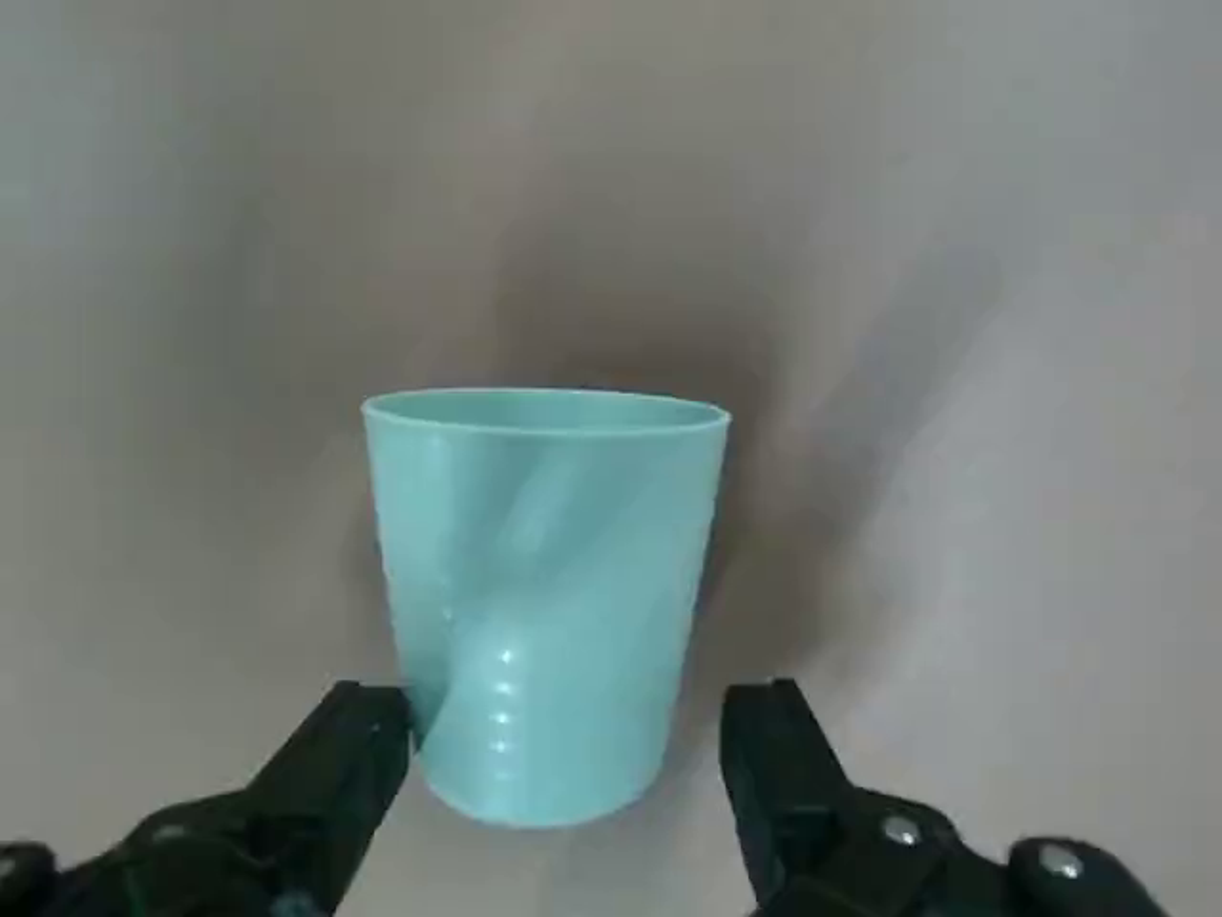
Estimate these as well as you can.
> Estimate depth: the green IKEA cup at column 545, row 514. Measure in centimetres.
12.7
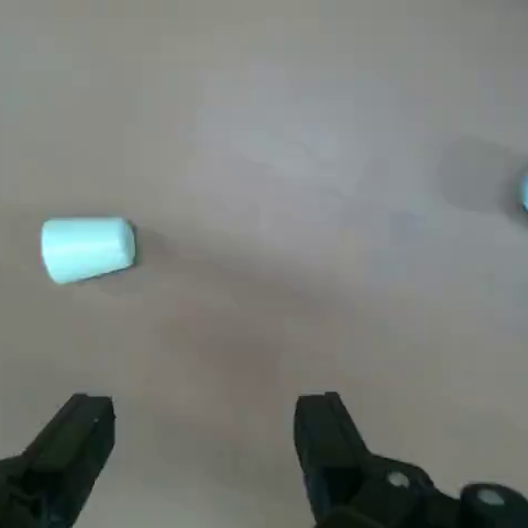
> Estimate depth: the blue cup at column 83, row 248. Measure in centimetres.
45.6
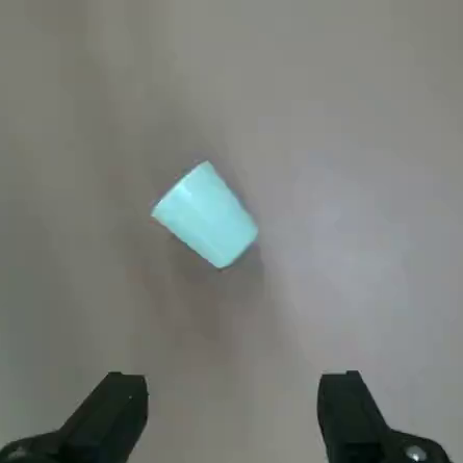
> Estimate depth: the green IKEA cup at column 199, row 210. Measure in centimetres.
36.0
